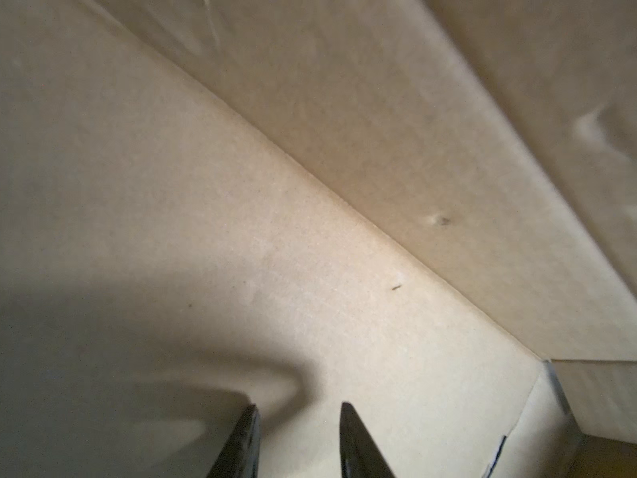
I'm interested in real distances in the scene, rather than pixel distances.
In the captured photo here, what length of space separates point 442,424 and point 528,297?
0.07 meters

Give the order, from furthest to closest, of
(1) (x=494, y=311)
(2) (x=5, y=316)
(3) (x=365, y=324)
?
(1) (x=494, y=311)
(3) (x=365, y=324)
(2) (x=5, y=316)

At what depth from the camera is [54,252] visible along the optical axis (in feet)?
0.23

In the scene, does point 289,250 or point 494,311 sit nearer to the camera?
point 289,250

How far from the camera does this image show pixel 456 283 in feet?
0.41

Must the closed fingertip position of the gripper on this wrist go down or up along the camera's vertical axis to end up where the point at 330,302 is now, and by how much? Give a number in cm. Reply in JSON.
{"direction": "up", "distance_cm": 3.5}

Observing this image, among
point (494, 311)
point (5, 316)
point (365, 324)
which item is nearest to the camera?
point (5, 316)

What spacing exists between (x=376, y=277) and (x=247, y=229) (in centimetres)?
5.7

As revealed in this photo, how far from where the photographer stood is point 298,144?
3.48 inches

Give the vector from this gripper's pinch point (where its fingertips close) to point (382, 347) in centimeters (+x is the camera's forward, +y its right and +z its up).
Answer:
(2.7, 3.6, 1.3)

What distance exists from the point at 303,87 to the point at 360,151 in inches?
0.89

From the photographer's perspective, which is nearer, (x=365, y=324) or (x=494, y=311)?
(x=365, y=324)

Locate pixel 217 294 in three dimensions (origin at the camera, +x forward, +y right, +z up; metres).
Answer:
(0.088, -0.035, -0.018)

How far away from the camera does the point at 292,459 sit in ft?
0.32

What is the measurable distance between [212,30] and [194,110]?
0.078ft

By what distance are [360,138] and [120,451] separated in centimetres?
11.9

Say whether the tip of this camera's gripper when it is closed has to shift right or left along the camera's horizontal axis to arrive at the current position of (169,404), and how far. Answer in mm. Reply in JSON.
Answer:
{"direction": "left", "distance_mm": 41}

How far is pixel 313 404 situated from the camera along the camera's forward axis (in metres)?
0.10

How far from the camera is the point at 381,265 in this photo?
11.5 cm

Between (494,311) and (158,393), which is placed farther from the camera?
(494,311)

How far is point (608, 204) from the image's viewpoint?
67 millimetres

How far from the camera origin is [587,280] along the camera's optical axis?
90 mm

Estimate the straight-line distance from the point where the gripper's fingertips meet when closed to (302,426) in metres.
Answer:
0.01

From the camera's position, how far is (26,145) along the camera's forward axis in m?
0.07

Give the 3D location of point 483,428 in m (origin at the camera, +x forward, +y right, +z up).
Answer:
(0.148, 0.090, -0.097)

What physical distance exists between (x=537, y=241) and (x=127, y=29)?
130 mm

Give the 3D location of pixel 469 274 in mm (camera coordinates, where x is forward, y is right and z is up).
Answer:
(115, 61, -14)
